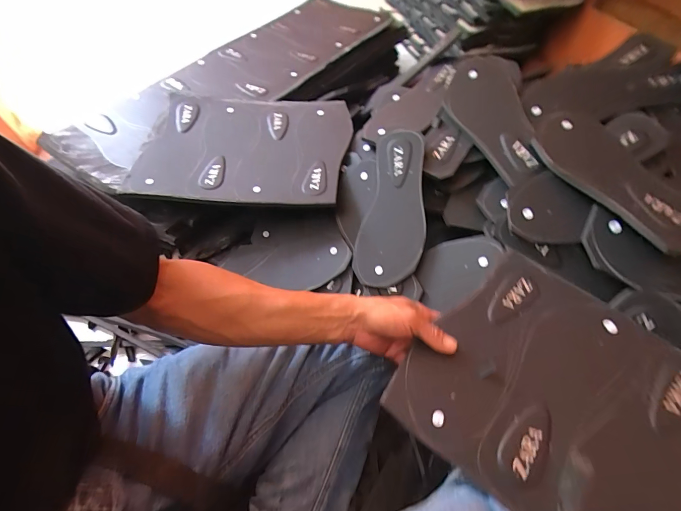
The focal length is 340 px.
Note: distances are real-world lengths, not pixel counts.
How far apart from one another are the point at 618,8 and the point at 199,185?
39.74 inches

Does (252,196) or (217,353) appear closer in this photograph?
(217,353)

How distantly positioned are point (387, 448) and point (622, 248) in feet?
1.262

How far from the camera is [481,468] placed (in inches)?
12.23

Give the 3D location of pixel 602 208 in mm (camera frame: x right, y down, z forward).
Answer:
(326, -58, 419)

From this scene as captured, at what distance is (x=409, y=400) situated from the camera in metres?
0.340

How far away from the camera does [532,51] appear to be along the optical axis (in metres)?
0.889

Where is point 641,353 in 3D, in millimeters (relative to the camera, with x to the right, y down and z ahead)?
(325, 106, 364)

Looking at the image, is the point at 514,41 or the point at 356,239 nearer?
the point at 356,239

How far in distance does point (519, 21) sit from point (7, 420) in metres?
1.175

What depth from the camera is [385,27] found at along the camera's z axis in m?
0.830

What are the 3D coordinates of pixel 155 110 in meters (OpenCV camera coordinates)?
(-0.375, -0.294, 0.682)

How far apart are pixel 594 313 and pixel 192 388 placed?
46.7 cm

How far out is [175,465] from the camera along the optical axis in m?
0.328

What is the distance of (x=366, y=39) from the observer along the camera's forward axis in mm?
797

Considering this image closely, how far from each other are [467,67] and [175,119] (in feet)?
1.724

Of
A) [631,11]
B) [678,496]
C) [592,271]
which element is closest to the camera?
[678,496]

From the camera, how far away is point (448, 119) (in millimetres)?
547

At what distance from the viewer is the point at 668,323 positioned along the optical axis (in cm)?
37.8

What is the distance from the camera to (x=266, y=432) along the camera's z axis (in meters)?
0.389

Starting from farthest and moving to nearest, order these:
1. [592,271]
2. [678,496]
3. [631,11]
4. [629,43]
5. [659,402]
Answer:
[631,11] → [629,43] → [592,271] → [659,402] → [678,496]

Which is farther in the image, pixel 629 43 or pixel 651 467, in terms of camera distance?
pixel 629 43

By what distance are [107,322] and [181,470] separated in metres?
0.328
